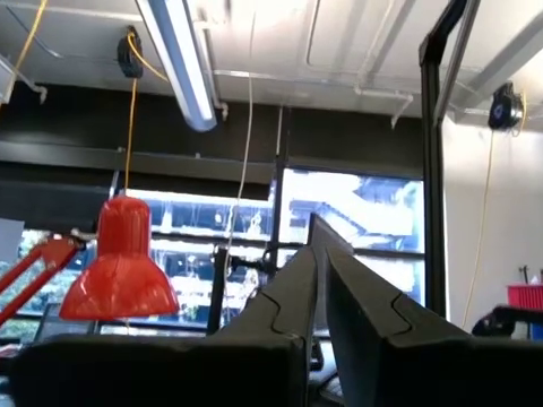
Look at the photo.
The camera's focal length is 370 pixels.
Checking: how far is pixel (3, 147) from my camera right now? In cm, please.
361.1
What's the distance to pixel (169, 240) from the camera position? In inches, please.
143.4
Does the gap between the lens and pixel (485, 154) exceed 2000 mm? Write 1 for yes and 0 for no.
1
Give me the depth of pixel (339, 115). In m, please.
3.931
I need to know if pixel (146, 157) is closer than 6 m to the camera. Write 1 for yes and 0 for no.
1
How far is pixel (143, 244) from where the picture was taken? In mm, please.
418
